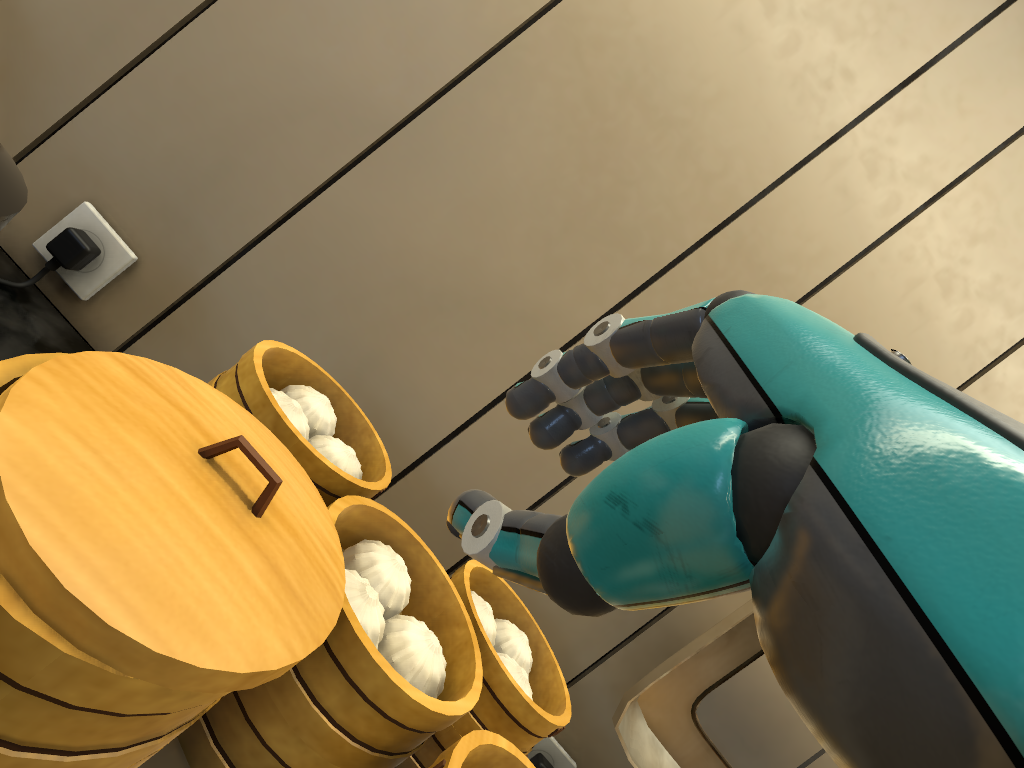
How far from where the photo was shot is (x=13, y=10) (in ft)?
1.85

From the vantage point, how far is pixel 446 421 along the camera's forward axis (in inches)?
25.36

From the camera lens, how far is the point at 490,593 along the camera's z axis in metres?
0.54

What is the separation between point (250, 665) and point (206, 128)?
637mm

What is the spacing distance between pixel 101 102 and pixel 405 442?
1.755ft

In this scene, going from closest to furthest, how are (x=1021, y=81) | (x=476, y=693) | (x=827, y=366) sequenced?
1. (x=827, y=366)
2. (x=476, y=693)
3. (x=1021, y=81)

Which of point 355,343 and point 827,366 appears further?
point 355,343

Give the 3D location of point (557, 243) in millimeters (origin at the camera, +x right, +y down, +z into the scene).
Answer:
(58, -178, 627)

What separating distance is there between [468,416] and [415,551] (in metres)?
0.25

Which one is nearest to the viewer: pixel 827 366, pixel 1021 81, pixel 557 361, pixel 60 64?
pixel 827 366

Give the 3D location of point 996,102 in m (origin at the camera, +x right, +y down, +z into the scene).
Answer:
(0.624, -0.363, 0.638)

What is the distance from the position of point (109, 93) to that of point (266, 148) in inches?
7.30

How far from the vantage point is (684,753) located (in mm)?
630

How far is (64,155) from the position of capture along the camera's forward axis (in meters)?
0.58

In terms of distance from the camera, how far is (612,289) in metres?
0.64

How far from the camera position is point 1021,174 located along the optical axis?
0.65m

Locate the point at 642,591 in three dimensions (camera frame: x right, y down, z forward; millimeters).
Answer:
(16, 26, 61)

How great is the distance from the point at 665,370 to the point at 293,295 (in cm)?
60.2

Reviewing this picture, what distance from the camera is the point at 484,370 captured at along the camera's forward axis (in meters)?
0.64

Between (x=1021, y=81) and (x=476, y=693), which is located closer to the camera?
(x=476, y=693)

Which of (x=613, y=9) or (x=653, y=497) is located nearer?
(x=653, y=497)

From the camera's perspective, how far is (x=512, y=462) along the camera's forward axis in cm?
65.5

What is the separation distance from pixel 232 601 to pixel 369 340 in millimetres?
469
